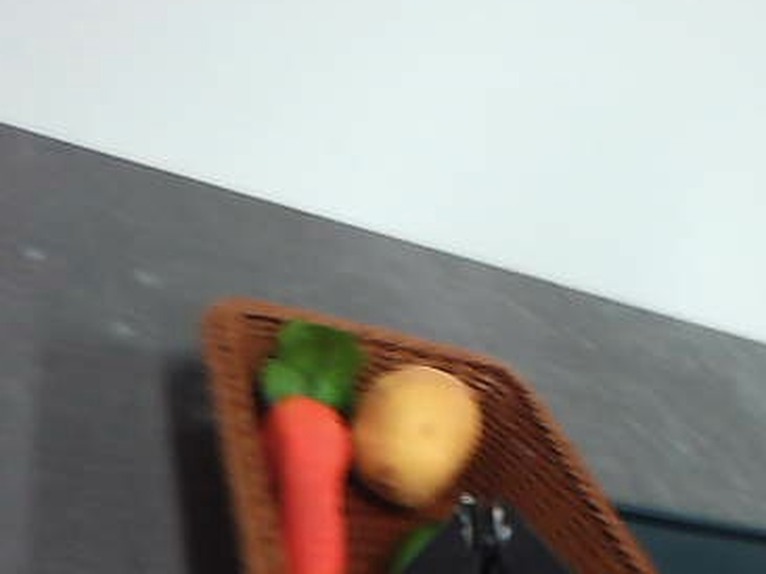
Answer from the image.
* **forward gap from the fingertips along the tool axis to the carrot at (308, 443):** 11 inches
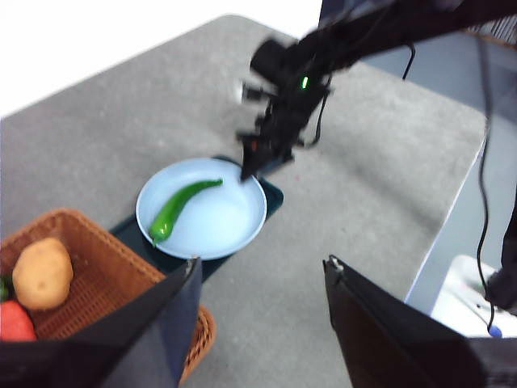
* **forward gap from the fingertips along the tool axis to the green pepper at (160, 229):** 15 inches
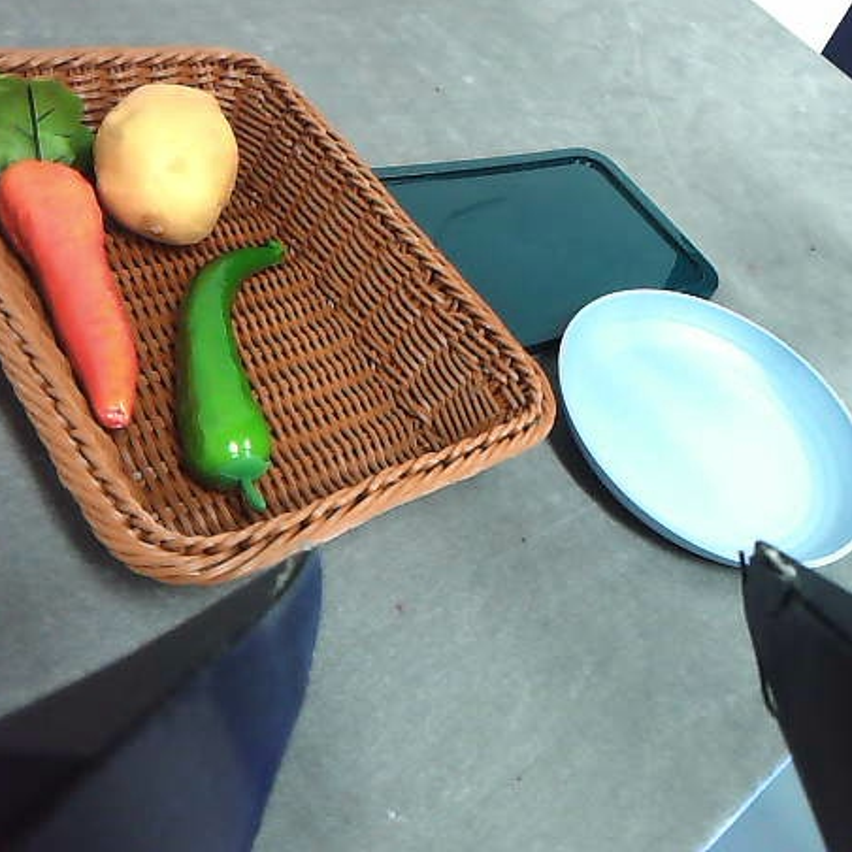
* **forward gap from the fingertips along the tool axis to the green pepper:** 8 inches
